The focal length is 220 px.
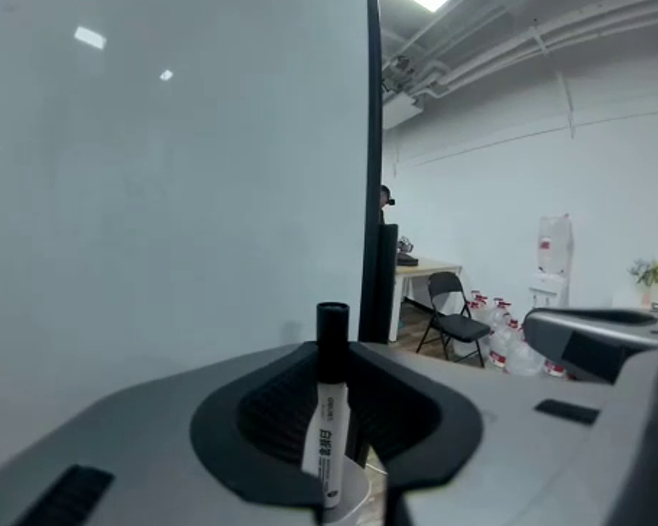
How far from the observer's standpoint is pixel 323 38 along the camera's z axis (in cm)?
11.6

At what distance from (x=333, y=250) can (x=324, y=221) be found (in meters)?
0.023

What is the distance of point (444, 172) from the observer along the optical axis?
2585 millimetres

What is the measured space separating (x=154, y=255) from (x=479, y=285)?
110.60 inches

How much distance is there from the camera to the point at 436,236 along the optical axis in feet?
9.305

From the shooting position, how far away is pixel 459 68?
1478 millimetres

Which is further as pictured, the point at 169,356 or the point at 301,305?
the point at 301,305

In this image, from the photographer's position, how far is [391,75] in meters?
2.294

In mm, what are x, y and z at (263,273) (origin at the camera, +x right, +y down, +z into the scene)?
(-37, 7, 122)

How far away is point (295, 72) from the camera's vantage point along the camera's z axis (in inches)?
4.27

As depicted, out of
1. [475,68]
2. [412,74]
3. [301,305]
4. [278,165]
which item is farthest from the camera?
[412,74]

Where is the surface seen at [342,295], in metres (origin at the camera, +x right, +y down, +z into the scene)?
(0.010, 0.027, 0.177)

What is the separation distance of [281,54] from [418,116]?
12.686 feet

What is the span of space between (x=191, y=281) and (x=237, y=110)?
0.089m

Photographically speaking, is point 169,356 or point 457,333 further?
point 457,333

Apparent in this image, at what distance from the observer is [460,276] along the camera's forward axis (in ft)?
8.090

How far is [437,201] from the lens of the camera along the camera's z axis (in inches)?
108.77
